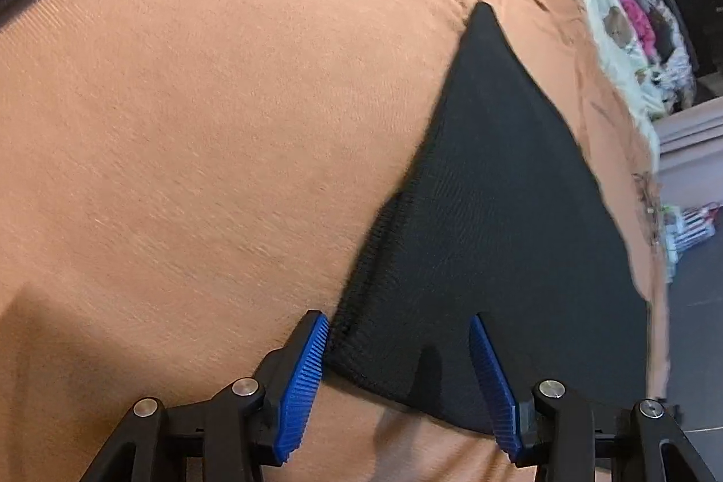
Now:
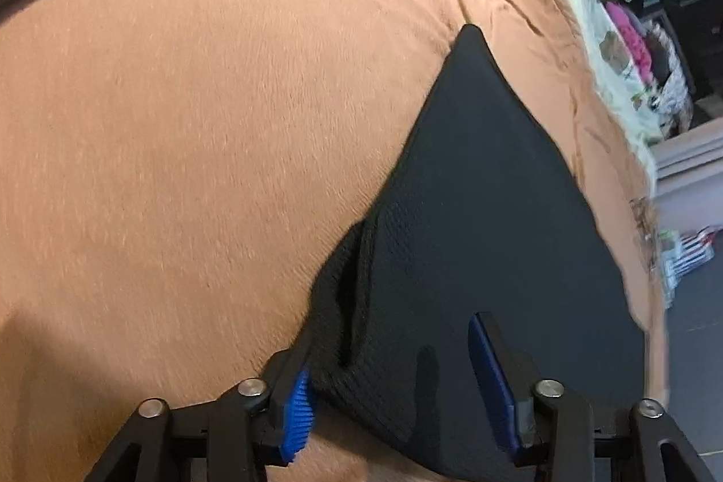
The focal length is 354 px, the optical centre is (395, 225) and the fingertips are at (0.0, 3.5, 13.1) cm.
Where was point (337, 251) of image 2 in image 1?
[377, 218]
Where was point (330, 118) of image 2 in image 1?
[365, 95]
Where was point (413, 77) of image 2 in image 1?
[435, 55]
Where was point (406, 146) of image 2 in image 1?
[433, 120]
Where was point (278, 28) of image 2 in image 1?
[311, 9]
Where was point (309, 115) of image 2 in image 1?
[346, 92]
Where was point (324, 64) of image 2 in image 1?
[356, 43]
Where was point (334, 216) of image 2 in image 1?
[372, 187]
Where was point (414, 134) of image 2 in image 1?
[439, 110]
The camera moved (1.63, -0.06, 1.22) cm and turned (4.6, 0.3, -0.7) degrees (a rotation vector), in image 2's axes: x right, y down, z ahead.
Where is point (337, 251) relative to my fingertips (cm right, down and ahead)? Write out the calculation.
In image 1: (377, 218)
Lens distortion: small
With the camera's turn undone = (377, 218) rotated by (-4.6, -0.3, 0.7) degrees = (375, 246)
Shift in x = 375 - 337 = 38 px
Pixels from centre = 375 - 395 = -20 px
Depth = (focal length × move right - pixels from centre × move ahead) / shift = (354 × 1.63 - (-20) × 1.22) / 38 = (577.02 - (-24.4)) / 38 = 601.42 / 38 = 15.8 cm
Right of the camera = (x - centre x) × depth / focal length = (337 - 395) × 15.8 / 354 = -2.6 cm
Down from the camera = (y - centre y) × depth / focal length = (251 - 225) × 15.8 / 354 = 1.2 cm
From the fingertips = (right, down, depth) - fingertips = (-2.6, 1.2, 15.8) - (0.0, 3.5, 13.1) = (-2.6, -2.3, 2.7) cm
Is that point where the fingertips would close? no
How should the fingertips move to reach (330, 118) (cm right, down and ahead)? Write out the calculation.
In image 1: (365, 95)
Lens distortion: too large to triangulate
Depth by eye ≈ 17.3 cm
Right of the camera ≈ -3.4 cm
Down from the camera ≈ -5.5 cm
From the fingertips = (right, down, depth) - fingertips = (-3.4, -5.5, 17.3) - (0.0, 3.5, 13.1) = (-3.4, -9.0, 4.2) cm
Is that point where the fingertips would close? no
